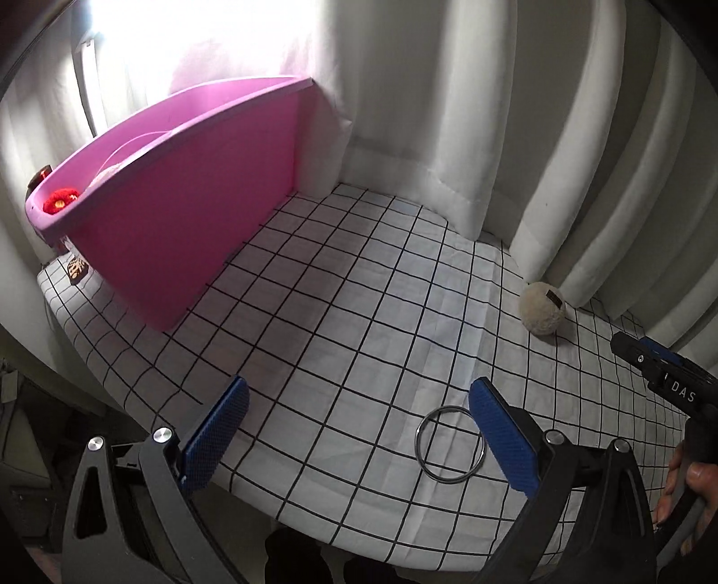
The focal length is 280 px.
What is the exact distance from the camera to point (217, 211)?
253 millimetres

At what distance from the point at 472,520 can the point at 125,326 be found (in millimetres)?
429

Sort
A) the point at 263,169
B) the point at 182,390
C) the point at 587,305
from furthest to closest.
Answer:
1. the point at 587,305
2. the point at 263,169
3. the point at 182,390

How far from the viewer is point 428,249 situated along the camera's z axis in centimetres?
35.8

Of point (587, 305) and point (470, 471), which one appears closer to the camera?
point (470, 471)

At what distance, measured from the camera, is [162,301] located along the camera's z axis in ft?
0.74

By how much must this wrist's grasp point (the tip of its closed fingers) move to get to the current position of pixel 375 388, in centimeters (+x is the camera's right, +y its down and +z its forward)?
(1.5, 4.6, 11.4)

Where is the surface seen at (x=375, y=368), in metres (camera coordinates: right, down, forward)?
(0.015, 0.064, 0.256)

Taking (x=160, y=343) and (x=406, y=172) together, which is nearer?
(x=160, y=343)

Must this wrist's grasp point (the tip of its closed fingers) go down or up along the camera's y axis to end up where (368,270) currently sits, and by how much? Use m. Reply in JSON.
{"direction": "up", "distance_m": 0.071}

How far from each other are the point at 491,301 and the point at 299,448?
0.888 ft

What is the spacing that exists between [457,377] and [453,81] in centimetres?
34.4

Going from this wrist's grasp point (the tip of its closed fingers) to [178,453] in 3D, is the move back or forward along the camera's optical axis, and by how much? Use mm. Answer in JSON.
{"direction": "back", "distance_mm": 72}

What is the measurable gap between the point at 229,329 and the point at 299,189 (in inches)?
9.93

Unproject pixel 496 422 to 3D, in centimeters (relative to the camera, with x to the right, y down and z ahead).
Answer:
(4.9, 4.4, 8.4)

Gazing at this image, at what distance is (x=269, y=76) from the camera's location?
28.7cm

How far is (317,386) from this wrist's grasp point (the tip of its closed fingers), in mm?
124

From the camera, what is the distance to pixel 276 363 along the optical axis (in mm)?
250

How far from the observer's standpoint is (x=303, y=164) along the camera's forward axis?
1.217ft

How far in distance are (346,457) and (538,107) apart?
1.416 ft

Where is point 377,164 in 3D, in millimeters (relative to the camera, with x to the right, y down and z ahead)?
(28, -218, 401)

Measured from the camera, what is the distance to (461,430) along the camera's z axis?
0.737 feet

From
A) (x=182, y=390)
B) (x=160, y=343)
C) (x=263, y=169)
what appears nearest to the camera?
(x=182, y=390)

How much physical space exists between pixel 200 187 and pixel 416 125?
11.83 inches

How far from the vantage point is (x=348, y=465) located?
201mm

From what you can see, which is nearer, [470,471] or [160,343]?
[470,471]

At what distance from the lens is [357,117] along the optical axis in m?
0.35
